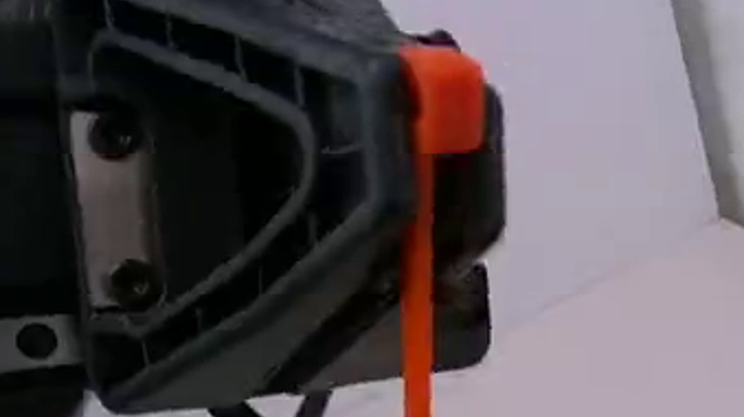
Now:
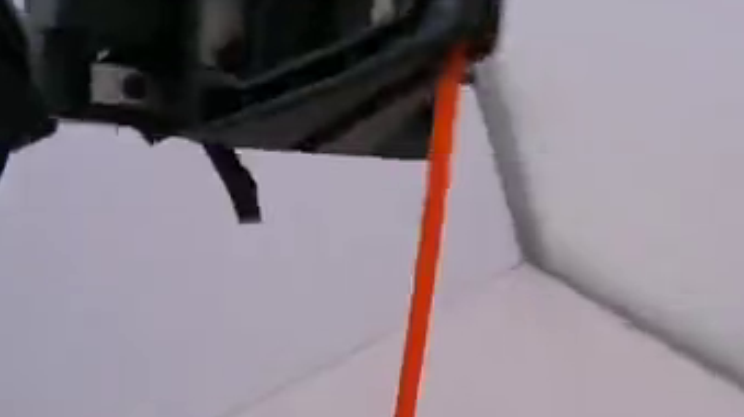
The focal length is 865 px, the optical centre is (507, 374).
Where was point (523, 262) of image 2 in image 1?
[722, 217]
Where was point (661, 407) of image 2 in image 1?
out of view
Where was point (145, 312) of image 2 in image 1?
hidden
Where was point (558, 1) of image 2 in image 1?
out of view
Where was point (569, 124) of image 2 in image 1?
out of view
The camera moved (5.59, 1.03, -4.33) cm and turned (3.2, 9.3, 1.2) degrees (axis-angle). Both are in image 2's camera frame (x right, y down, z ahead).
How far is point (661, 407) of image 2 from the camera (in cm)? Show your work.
In image 1: out of view, so can't triangulate
Depth ≈ 75.4 cm
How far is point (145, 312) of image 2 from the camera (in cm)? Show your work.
In image 1: hidden, so can't triangulate
Depth ≈ 83.1 cm
